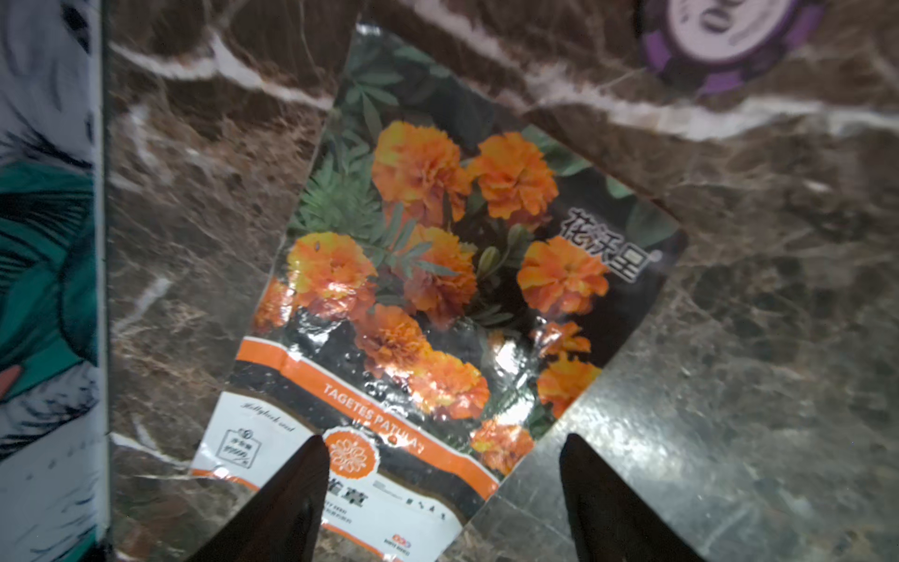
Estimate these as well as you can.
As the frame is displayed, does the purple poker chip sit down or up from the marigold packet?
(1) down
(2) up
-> (2) up
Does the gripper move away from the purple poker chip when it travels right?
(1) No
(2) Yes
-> (1) No
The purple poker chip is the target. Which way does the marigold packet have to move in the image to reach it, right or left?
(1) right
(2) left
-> (1) right
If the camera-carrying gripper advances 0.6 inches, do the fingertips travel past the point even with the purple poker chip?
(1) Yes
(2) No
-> (2) No
